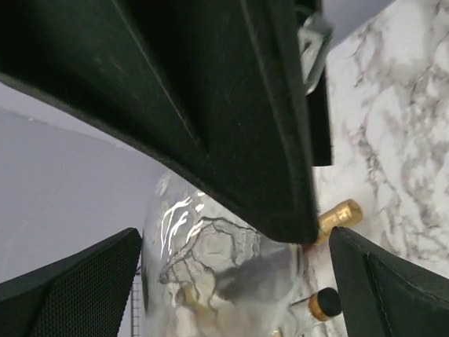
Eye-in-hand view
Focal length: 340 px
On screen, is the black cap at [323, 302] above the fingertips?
nope

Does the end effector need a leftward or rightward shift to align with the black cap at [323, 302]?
right

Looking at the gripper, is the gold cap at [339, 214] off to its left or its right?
right

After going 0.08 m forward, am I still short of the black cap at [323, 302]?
nope

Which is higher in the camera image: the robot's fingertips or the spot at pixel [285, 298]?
the robot's fingertips

